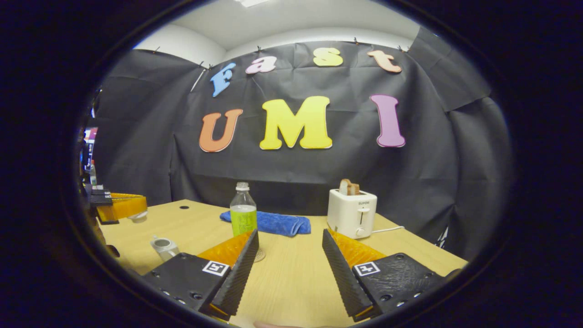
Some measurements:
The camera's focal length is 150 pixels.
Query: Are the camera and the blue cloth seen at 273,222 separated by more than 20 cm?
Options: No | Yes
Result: Yes
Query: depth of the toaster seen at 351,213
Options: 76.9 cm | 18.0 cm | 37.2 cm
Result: 37.2 cm
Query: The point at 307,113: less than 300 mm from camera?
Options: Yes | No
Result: No
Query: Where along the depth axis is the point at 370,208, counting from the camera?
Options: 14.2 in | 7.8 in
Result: 14.2 in
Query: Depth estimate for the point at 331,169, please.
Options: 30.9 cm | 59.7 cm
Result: 59.7 cm
